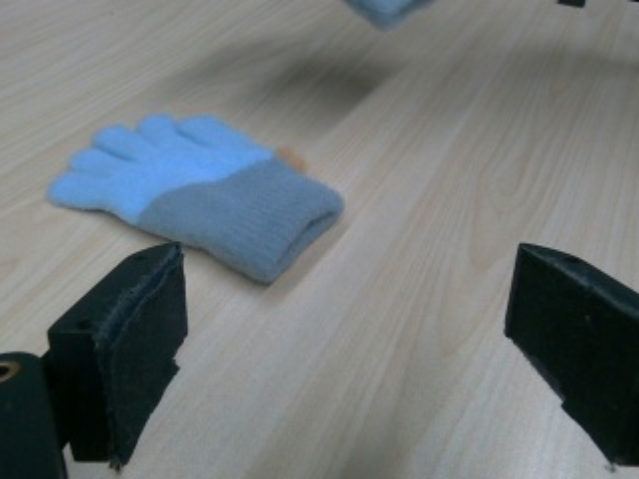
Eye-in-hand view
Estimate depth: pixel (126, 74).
approx. 11.0 inches
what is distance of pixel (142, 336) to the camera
approx. 2.9 inches
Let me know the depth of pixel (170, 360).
approx. 3.4 inches
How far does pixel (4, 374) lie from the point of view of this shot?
approx. 2.4 inches
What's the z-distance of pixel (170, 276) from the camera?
approx. 3.3 inches
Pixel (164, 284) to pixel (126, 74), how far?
approx. 9.8 inches
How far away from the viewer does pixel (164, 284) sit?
approx. 3.2 inches
